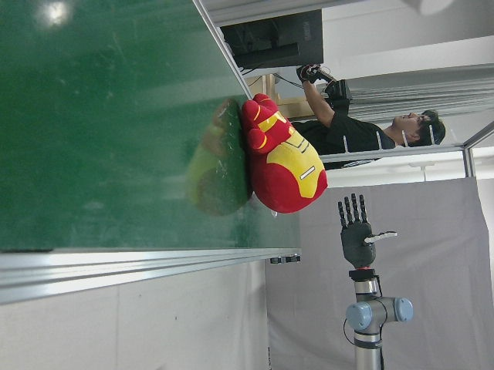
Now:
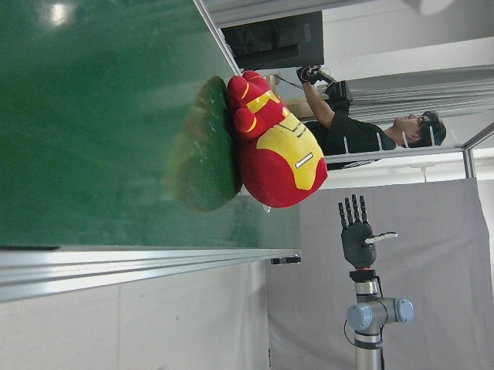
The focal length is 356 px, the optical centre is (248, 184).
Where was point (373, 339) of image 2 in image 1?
[373, 338]
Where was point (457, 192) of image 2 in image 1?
[456, 191]
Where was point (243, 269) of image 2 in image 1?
[242, 268]
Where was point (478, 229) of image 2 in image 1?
[477, 228]
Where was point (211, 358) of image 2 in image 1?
[211, 357]
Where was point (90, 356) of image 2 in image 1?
[88, 356]
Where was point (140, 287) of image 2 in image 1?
[139, 287]
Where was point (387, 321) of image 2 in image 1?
[386, 320]
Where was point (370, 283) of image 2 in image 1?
[369, 282]
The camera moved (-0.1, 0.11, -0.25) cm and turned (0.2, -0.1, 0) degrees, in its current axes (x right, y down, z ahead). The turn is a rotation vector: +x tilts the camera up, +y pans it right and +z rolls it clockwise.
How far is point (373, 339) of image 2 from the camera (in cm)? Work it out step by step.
Match in image 1: (373, 338)
Lens distortion: small
With the camera's turn undone = (373, 338) rotated by (-0.2, 0.1, 0) degrees = (374, 340)
Disparity in x = 374 - 373 = 1 px, too small to triangulate
Depth by eye ≈ 107.9 cm
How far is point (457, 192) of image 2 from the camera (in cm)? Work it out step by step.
Match in image 1: (456, 191)
Lens distortion: small
With the camera's turn undone = (456, 191) rotated by (-0.2, 0.1, 0) degrees = (457, 192)
Disparity in x = 457 - 457 = 0 px, too small to triangulate
Depth by eye ≈ 157.4 cm
